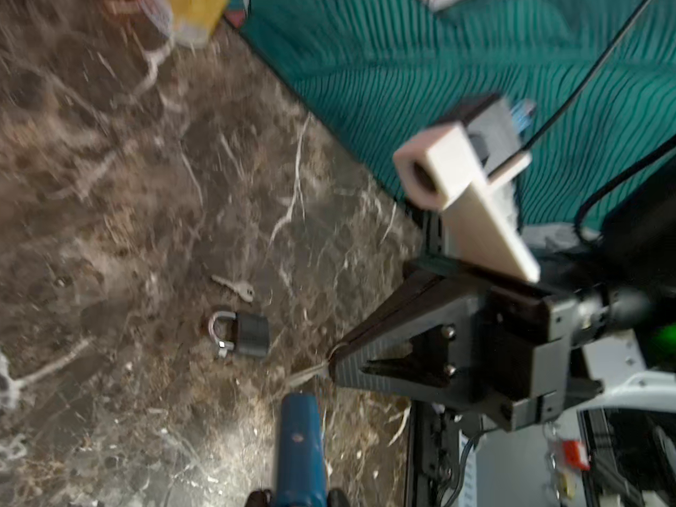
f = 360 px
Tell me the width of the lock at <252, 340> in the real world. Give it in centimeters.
About 3.0 cm.
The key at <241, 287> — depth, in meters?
About 0.303 m.
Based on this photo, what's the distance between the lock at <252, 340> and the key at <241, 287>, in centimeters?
About 4.8 cm.
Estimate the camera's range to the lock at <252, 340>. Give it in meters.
About 0.279 m.
